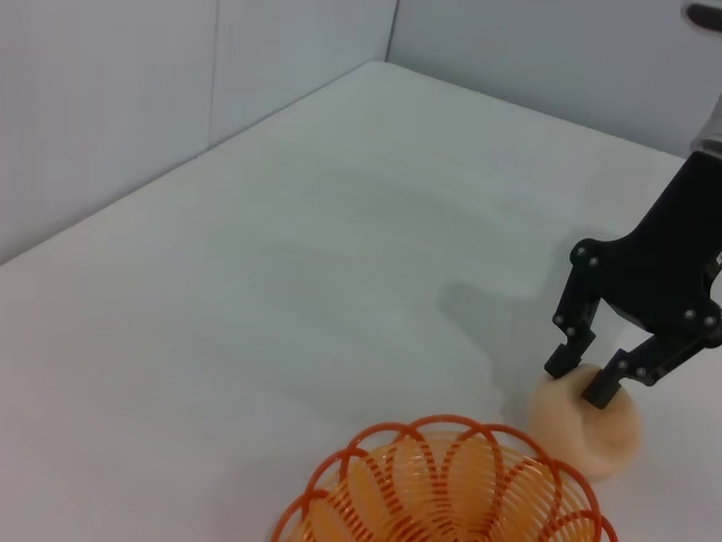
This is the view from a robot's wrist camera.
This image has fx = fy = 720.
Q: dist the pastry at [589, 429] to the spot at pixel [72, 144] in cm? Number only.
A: 35.6
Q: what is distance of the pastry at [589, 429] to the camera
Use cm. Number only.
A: 39.4
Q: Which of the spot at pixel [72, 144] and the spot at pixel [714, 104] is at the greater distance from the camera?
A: spot at pixel [714, 104]
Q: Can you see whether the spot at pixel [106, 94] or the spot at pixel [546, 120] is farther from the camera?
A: spot at pixel [546, 120]
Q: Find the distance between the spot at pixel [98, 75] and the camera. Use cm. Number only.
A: 46.1
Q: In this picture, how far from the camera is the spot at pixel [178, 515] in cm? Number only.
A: 33.3
